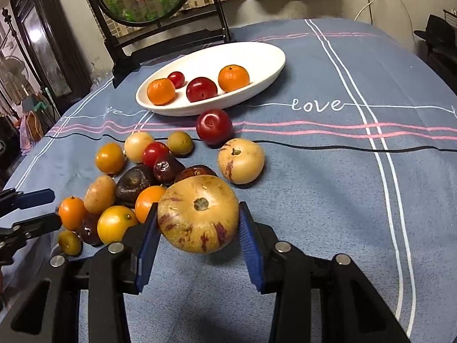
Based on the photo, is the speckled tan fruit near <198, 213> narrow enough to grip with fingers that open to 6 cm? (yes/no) Yes.
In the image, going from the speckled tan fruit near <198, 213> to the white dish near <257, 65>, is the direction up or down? Up.
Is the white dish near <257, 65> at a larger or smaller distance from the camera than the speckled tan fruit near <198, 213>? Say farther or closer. Farther.
